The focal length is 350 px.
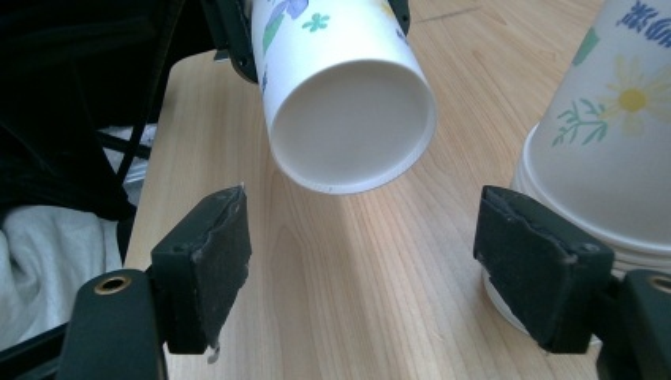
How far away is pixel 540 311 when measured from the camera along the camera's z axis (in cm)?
7.3

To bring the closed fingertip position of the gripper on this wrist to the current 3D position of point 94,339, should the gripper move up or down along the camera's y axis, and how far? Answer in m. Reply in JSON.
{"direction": "down", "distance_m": 0.016}

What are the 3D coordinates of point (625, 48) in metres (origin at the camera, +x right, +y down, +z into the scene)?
(0.072, -0.035, 0.084)

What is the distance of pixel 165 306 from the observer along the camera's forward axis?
67 millimetres

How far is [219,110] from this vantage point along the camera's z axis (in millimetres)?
372

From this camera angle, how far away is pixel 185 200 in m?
0.294

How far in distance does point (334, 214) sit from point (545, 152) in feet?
0.522

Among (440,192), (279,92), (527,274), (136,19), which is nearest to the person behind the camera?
(527,274)

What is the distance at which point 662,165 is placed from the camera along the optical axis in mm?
89

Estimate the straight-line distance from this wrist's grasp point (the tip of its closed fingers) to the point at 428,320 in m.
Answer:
0.118

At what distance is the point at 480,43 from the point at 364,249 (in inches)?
10.83

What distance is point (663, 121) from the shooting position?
0.083 metres

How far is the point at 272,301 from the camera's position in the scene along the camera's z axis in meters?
0.222

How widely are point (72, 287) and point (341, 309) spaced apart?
0.209m

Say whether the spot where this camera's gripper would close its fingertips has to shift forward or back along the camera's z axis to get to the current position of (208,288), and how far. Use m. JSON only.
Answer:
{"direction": "back", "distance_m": 0.041}

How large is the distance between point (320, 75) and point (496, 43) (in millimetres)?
345

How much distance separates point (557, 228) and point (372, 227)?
0.567 ft

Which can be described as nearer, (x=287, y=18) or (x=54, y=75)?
(x=287, y=18)

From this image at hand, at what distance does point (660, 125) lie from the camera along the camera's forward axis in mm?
84

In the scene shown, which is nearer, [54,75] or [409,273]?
[409,273]

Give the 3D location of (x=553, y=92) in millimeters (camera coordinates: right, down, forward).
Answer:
(193, -86, 301)

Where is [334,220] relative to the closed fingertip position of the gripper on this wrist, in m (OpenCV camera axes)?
(-0.009, 0.016, 0.141)

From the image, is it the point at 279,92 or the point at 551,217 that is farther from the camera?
the point at 279,92

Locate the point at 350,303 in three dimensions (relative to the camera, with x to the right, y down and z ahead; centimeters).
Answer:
(1.0, 7.0, 21.2)

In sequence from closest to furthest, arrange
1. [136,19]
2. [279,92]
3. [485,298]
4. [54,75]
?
[279,92] → [485,298] → [136,19] → [54,75]

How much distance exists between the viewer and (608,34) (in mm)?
89

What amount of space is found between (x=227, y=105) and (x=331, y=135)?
0.983ft
